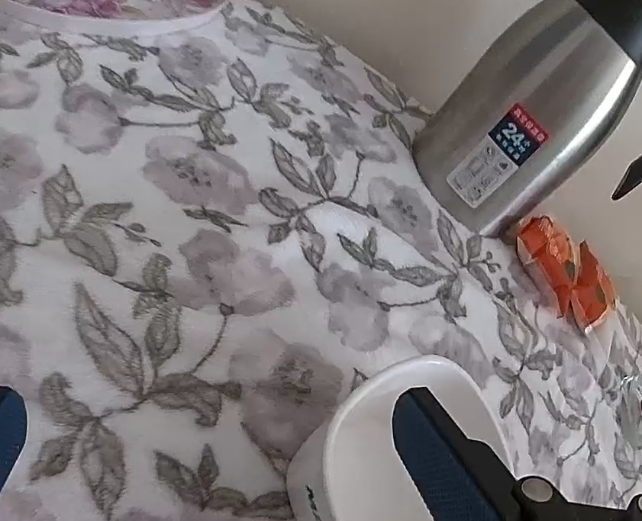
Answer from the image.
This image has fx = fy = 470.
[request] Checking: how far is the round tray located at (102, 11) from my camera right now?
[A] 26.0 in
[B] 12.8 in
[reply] B
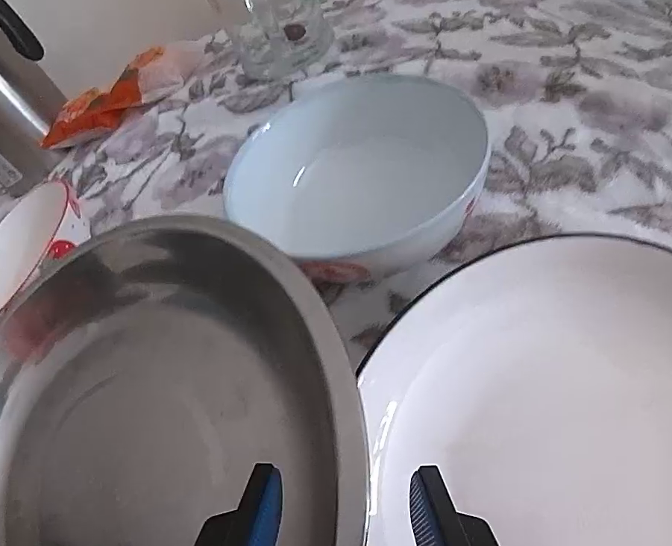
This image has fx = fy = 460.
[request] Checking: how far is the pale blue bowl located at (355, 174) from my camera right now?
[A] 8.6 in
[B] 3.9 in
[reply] A
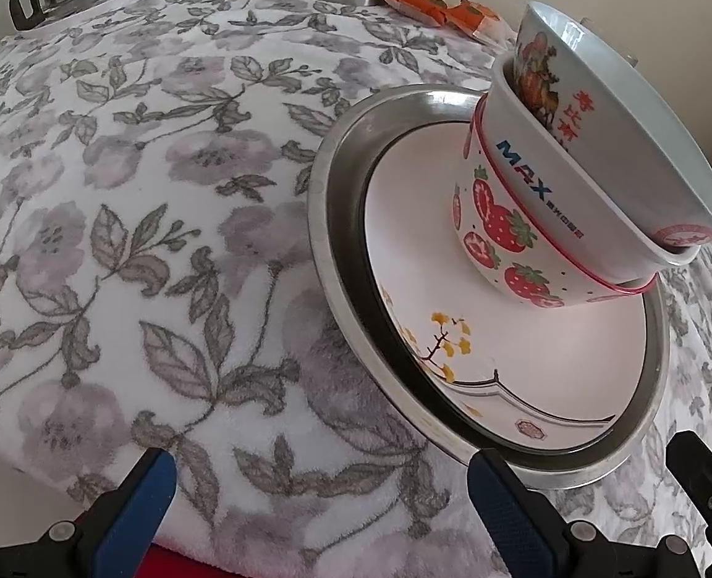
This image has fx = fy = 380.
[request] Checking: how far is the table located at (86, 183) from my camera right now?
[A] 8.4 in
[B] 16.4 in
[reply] A
